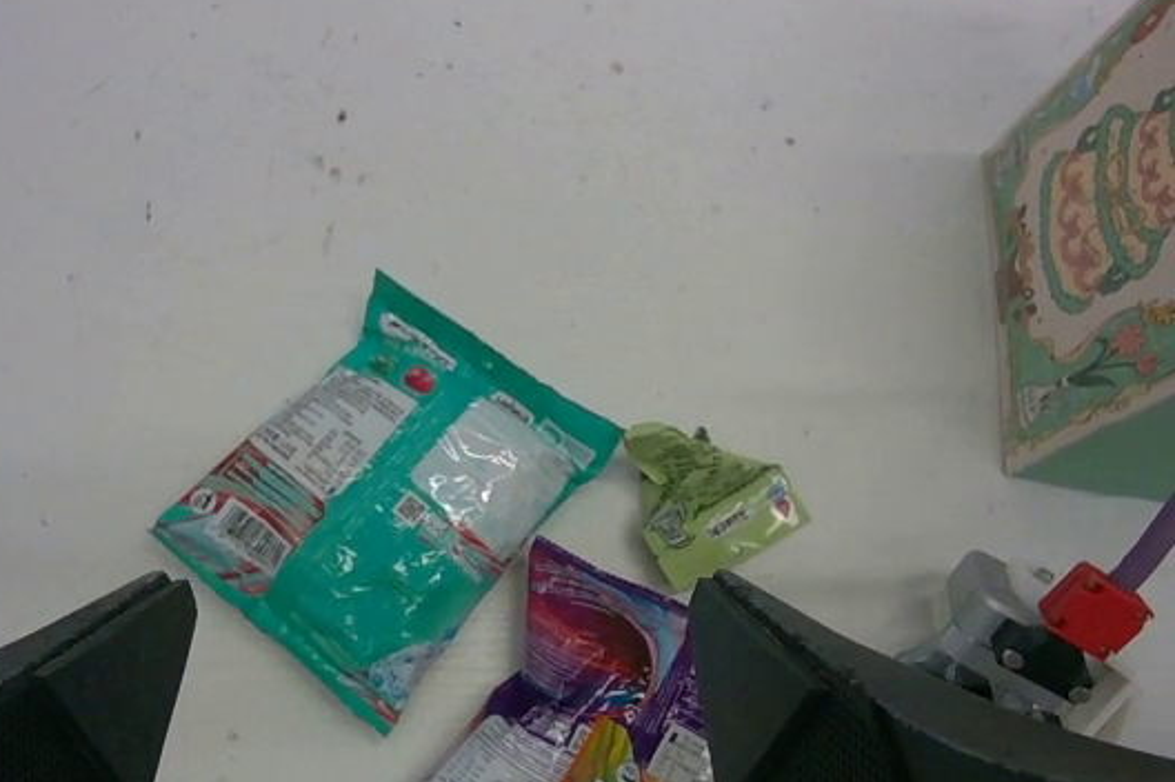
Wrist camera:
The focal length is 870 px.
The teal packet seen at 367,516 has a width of 15.6 cm.
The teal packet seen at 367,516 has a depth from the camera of 36.6 cm.
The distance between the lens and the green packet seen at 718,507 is 41.5 cm.
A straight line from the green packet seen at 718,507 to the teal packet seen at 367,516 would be 16.9 cm long.
